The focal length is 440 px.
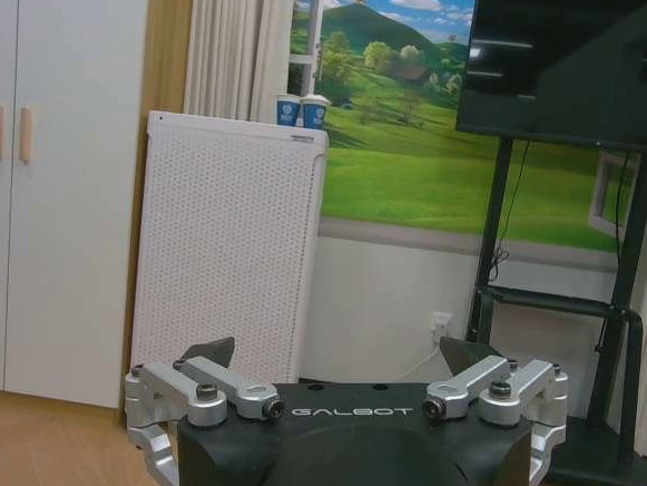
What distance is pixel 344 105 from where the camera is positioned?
5.850 ft

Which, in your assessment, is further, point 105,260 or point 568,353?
point 568,353

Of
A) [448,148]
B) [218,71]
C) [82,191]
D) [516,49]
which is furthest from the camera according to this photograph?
[448,148]

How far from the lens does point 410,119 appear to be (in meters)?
1.775

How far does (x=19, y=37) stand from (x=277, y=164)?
879 millimetres

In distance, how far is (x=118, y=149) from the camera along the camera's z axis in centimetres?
134.7

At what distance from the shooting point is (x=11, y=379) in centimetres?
145.1

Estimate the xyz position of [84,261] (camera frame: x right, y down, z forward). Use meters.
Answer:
(-0.772, 0.060, 1.395)

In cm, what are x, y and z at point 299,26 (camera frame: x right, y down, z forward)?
(-9.9, -86.7, 175.7)

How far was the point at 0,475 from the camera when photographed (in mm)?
1176

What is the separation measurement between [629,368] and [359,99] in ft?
4.582

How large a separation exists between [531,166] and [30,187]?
1.813m

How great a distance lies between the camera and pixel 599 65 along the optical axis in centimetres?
146.9

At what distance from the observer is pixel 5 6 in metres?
1.309

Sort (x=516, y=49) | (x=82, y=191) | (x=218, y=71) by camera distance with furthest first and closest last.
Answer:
(x=218, y=71), (x=516, y=49), (x=82, y=191)

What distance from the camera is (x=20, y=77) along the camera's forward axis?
4.369ft

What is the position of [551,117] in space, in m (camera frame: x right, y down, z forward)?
(0.776, -0.426, 1.504)

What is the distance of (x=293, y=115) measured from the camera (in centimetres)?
145.2

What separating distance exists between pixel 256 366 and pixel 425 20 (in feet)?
4.750

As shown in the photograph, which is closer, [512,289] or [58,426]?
[58,426]

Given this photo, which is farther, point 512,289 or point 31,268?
point 512,289

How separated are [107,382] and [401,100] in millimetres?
1497

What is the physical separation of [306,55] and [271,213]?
0.785m
